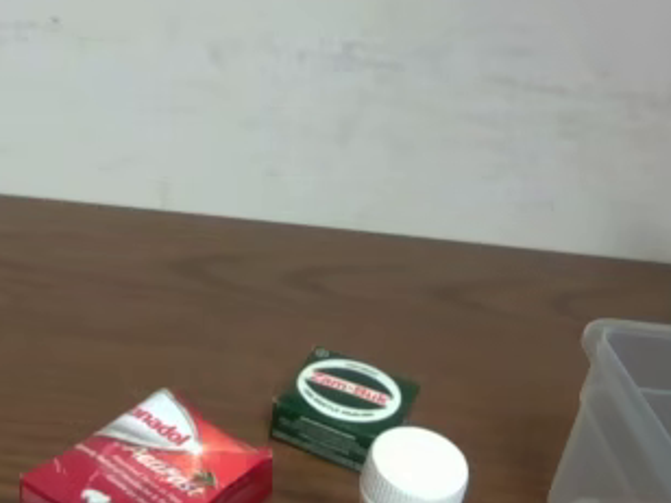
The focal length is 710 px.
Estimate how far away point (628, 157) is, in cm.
58.9
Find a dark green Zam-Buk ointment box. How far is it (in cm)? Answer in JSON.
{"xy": [347, 401], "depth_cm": 37.0}
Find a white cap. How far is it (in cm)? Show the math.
Pixel: (415, 475)
Edge pixels: (365, 469), (460, 501)
Apparent size = √((460 − 365)² + (501 − 469)²) = 100 px
Real size ≈ 2.8 cm
Depth = focal length × real size ÷ apparent size = 710 × 2.8 ÷ 100 = 19.9 cm
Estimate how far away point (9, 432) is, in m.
0.36
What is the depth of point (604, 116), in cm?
57.0
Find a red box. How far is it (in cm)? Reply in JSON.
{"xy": [133, 501], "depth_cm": 28.1}
